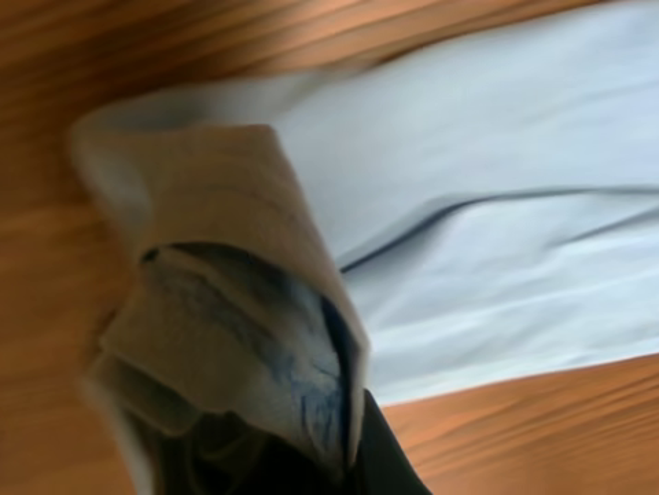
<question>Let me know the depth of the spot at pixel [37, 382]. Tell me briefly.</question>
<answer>Somewhere near 0.196 metres.</answer>
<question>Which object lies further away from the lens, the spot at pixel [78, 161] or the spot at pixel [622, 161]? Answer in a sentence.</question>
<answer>The farther one is the spot at pixel [622, 161].</answer>
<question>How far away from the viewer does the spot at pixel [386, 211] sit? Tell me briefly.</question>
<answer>Around 0.180 metres.</answer>
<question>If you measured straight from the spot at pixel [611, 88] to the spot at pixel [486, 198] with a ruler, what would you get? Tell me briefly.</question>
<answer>Roughly 0.062 metres in a straight line.</answer>
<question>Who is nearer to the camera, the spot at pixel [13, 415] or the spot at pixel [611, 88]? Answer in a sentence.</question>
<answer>That's the spot at pixel [611, 88].</answer>
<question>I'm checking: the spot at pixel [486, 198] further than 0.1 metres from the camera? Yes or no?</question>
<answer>Yes</answer>
